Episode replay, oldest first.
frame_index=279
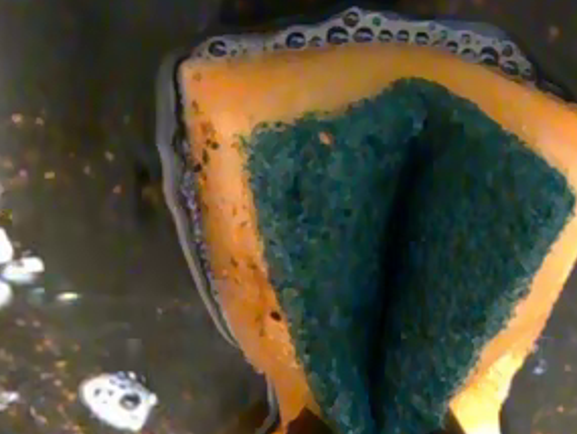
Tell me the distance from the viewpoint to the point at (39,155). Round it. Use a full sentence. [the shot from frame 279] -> The image puts the point at (39,155) at a depth of 9 cm.
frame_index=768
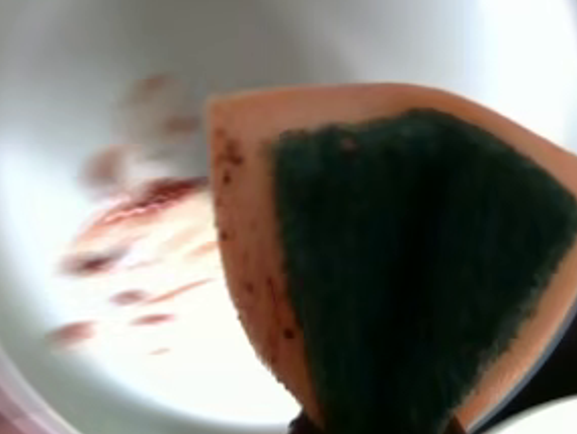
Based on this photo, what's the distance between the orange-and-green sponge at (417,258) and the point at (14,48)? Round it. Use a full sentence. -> The real-world distance between the orange-and-green sponge at (417,258) and the point at (14,48) is approximately 16 cm.
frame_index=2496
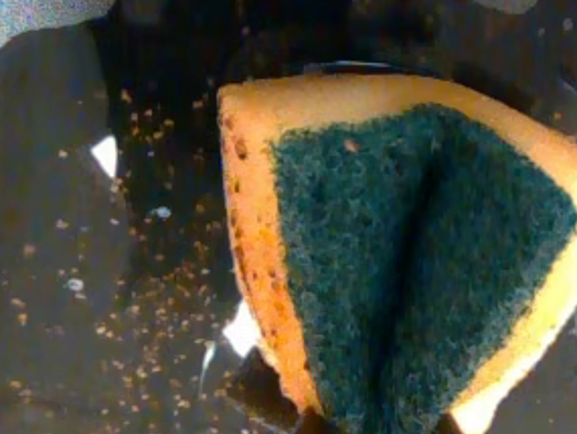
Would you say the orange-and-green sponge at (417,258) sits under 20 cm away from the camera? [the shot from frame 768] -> yep
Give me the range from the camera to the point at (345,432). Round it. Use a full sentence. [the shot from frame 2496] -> Seen from the camera, the point at (345,432) lies at a depth of 8 cm.
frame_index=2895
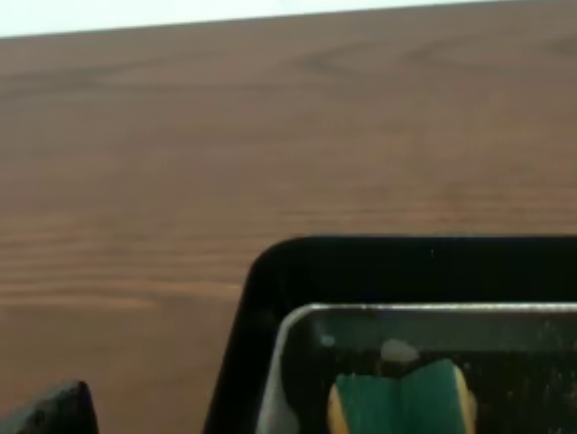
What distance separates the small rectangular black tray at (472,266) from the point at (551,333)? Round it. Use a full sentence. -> The point at (551,333) lies at a distance from the small rectangular black tray at (472,266) of about 5 cm.
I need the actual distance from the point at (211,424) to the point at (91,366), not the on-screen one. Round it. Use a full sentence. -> The distance of the point at (211,424) from the point at (91,366) is about 10 cm.
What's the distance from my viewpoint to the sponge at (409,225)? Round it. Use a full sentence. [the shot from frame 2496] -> The camera is separated from the sponge at (409,225) by 8 cm.
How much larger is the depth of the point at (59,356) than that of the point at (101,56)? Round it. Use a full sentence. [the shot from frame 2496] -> The depth gap between the point at (101,56) and the farther point at (59,356) is 2 cm.
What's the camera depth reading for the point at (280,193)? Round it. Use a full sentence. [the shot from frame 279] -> The distance from the camera to the point at (280,193) is 7 cm.
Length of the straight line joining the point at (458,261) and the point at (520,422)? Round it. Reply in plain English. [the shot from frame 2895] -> Straight-line distance, the point at (458,261) to the point at (520,422): 7 cm.
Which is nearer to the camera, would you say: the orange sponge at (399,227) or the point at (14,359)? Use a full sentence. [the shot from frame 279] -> For the orange sponge at (399,227) versus the point at (14,359), closer to the camera is the orange sponge at (399,227).
